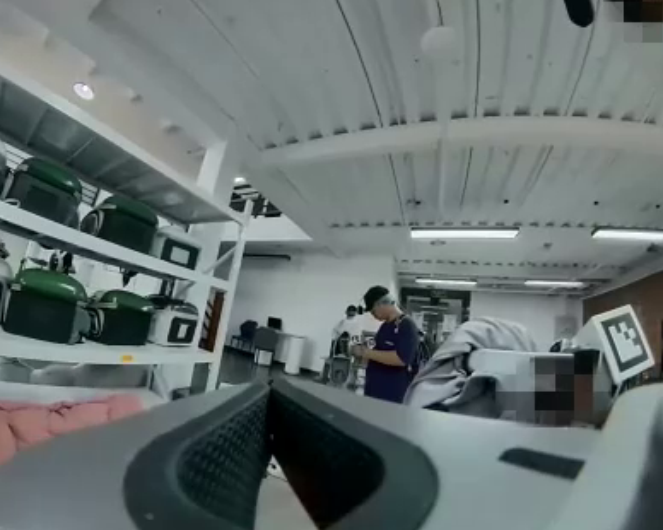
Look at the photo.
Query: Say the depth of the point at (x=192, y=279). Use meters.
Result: 1.138 meters
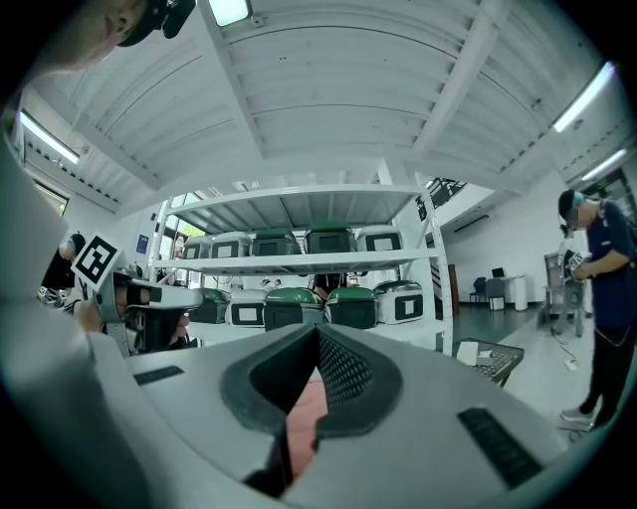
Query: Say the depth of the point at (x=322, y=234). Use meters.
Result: 0.888 meters
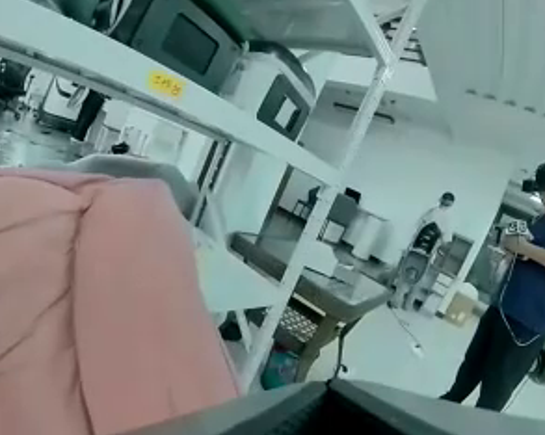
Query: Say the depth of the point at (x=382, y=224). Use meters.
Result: 4.071 meters
